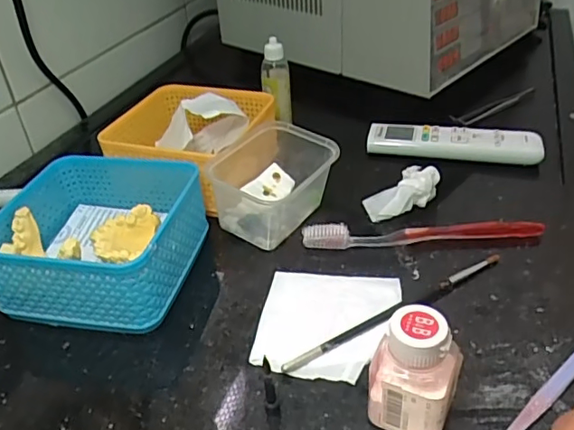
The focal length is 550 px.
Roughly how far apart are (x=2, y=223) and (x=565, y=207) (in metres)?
0.449

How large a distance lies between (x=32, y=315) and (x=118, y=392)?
97mm

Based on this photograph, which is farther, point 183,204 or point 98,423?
point 183,204

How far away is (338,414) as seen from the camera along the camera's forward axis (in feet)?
1.042

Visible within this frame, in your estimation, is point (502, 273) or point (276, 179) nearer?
point (502, 273)

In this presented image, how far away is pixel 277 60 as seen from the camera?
1.960ft

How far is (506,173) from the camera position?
54.5 cm

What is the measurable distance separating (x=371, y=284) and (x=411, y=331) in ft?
0.419

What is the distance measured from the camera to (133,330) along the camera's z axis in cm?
37.3

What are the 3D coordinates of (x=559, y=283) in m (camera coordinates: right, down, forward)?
(0.195, 0.049, 0.391)

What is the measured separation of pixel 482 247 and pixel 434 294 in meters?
0.075

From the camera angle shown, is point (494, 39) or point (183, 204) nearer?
point (183, 204)

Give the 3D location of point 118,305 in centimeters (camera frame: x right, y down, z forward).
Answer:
(-11.1, 6.0, 36.2)

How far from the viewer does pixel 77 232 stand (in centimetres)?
45.4

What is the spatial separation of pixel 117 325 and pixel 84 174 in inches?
5.95

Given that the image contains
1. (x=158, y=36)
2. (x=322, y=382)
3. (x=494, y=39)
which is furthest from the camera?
(x=158, y=36)

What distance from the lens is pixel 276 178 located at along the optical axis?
0.484m

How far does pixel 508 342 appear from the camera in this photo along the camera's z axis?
0.350 m

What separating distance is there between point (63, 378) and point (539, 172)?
472 mm

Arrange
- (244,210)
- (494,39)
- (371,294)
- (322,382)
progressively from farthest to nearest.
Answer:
(494,39)
(244,210)
(371,294)
(322,382)

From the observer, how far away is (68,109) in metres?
0.672

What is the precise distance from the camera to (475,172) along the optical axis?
53.6 centimetres

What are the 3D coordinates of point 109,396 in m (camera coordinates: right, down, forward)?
(-0.109, 0.112, 0.336)
